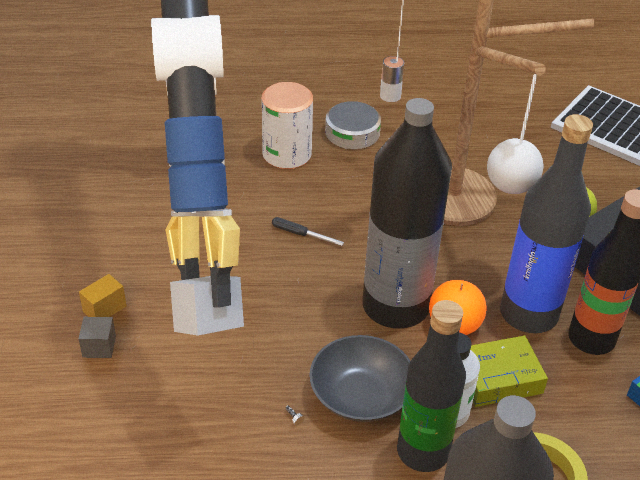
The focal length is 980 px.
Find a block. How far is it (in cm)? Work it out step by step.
Location: (201, 308)
Opposite edges: (204, 277), (209, 332)
Size in pixels = sqrt((209 - 204)^2 + (332 - 277)^2) = 55 px
Physical size ≈ 5.5 cm
Depth = focal length * physical size / size in pixels = 980 * 5.5 / 55 = 98.0 cm
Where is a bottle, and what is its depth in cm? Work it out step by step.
Location: (549, 236)
Opposite edges: (521, 214), (584, 232)
Size in pixels = sqrt((584 - 521)^2 + (232 - 214)^2) = 66 px
Physical size ≈ 7.5 cm
Depth = focal length * physical size / size in pixels = 980 * 7.5 / 66 = 111.4 cm
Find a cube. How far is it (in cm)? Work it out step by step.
Location: (97, 337)
Opposite edges: (97, 317), (97, 357)
Size in pixels = 357 - 317 = 40 px
Physical size ≈ 4.8 cm
Depth = focal length * physical size / size in pixels = 980 * 4.8 / 40 = 117.6 cm
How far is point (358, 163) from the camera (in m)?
1.47
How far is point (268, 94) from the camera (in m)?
1.40
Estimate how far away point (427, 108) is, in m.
1.04
